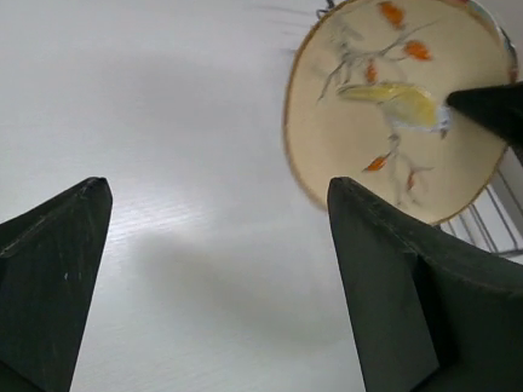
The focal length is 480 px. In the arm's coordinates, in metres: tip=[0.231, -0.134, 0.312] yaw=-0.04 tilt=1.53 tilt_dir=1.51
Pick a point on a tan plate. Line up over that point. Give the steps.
Tan plate: pixel (368, 117)
Where the gripper would land: (58, 360)
Error right in the image ≈ 0.177 m
Error up in the image ≈ 0.161 m
Image right, in the arm's axes = (cos(yaw), sin(yaw)) = (cos(-0.04), sin(-0.04)) = (0.999, -0.040)
Image up, in the arm's axes = (-sin(yaw), cos(yaw)) = (0.040, 0.999)
Move = error right × image right + error up × image up = 0.177 × (0.999, -0.040) + 0.161 × (0.040, 0.999) = (0.183, 0.154) m
Target = tip + move = (0.231, -0.134) + (0.183, 0.154) = (0.414, 0.020) m
Length of the move = √(0.183² + 0.154²) = 0.239 m
Lined up before the move (within 0.02 m)? 0.239 ≥ 0.02, so no
